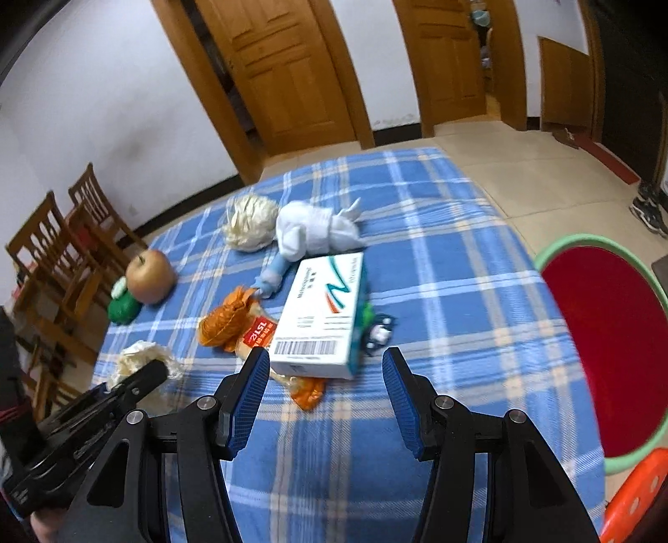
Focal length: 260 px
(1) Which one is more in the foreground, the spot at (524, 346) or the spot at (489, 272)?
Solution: the spot at (524, 346)
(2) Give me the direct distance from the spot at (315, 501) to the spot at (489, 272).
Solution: 20.8 centimetres
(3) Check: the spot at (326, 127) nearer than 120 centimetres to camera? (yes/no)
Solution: no
